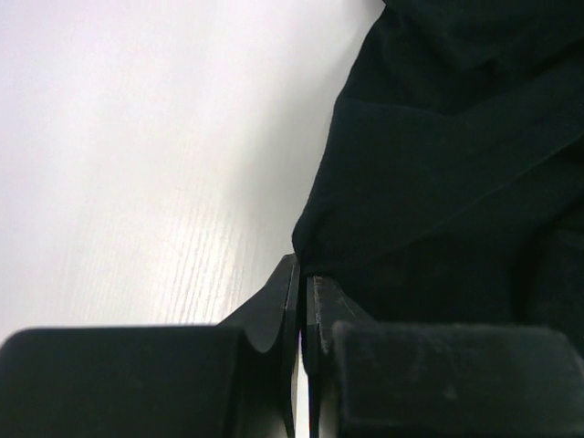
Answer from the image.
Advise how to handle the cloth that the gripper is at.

Pinch a fold of it gently and lift slowly so that it doesn't slip or snag.

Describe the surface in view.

A plain, whitish surface.

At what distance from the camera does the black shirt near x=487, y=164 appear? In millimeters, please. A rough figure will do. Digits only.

205

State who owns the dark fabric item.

Can't tell from the photo.

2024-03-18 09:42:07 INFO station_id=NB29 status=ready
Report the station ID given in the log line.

The station ID is NB29.

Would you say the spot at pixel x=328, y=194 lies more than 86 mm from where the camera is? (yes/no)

Yes

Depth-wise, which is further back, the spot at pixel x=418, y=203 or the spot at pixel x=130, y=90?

spot at pixel x=130, y=90

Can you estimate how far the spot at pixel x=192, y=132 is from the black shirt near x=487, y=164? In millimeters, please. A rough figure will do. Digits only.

185

